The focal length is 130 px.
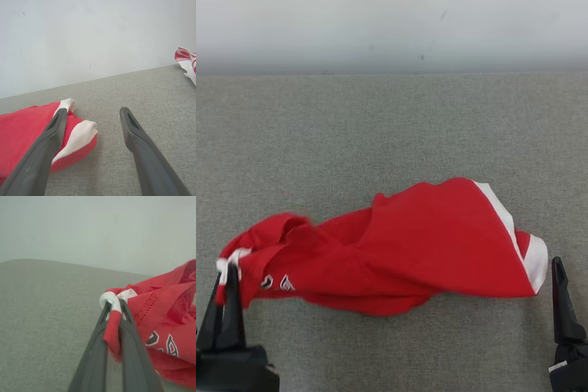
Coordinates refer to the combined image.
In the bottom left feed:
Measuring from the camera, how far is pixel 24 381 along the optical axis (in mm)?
146

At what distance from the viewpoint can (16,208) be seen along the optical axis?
0.521 metres

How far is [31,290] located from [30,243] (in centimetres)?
38.8

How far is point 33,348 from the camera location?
0.176 m

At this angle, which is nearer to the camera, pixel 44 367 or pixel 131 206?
pixel 44 367

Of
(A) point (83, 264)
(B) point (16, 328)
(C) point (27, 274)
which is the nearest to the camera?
(B) point (16, 328)

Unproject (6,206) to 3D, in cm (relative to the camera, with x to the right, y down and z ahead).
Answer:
(-34.2, -32.7, 52.4)

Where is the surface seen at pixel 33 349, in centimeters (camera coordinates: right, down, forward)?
(-8.3, 7.2, 17.5)

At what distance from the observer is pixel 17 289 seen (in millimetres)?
284

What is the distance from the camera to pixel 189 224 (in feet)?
1.510

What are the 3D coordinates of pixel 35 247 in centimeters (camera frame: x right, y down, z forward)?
(-25.8, -19.4, 58.4)

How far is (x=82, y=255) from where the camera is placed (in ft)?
1.879

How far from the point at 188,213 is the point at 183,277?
503mm

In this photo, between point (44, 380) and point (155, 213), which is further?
point (155, 213)

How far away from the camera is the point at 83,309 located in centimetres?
23.6

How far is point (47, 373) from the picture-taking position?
0.501ft

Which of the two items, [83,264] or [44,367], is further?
[83,264]

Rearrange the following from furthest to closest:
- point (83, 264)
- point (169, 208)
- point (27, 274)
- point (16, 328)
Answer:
point (83, 264), point (169, 208), point (27, 274), point (16, 328)

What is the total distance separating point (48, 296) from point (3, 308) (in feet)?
0.240

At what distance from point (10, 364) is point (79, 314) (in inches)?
4.33

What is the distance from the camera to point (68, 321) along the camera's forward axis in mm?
212

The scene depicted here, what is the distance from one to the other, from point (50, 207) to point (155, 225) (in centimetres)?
39.3

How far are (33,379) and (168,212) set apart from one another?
59.6 centimetres
